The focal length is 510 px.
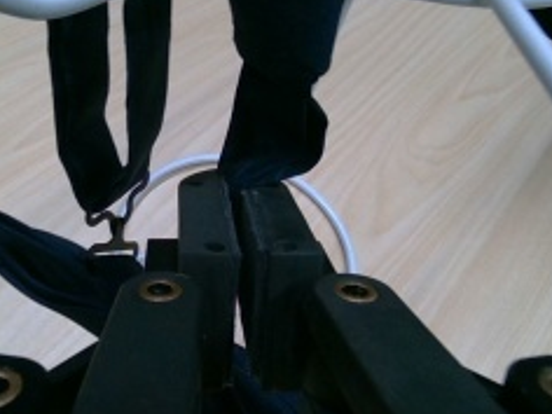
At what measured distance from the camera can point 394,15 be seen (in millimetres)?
465

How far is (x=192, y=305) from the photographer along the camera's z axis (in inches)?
2.86

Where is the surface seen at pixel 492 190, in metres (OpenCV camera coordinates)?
(0.144, -0.011, 0.372)

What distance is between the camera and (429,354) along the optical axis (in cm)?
6.7

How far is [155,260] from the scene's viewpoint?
3.62 inches

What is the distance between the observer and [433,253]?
326 mm

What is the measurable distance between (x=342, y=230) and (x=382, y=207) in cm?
4.0

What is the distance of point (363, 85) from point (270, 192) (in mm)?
309

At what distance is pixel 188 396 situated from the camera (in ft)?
0.18

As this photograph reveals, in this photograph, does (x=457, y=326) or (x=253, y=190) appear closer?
(x=253, y=190)

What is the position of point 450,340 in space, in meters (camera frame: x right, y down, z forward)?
(0.094, 0.073, 0.295)

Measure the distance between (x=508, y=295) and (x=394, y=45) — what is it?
8.71 inches

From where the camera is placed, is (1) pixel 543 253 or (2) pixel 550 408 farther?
(1) pixel 543 253

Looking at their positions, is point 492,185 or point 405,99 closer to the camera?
point 492,185

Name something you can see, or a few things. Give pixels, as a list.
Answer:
- dark blue strap (277, 64)
- small metal clip (115, 223)

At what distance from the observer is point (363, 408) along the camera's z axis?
0.208 feet

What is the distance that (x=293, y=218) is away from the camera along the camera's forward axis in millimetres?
97

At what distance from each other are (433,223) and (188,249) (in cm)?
27.9
